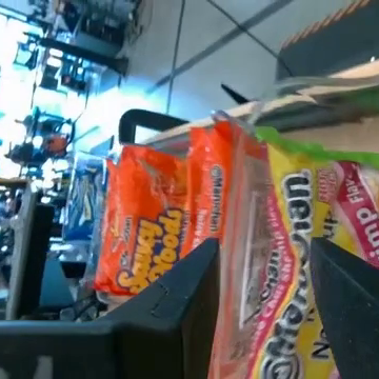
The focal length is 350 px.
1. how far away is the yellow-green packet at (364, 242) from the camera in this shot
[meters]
0.147 m
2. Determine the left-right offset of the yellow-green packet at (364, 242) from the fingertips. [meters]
right by 0.044 m
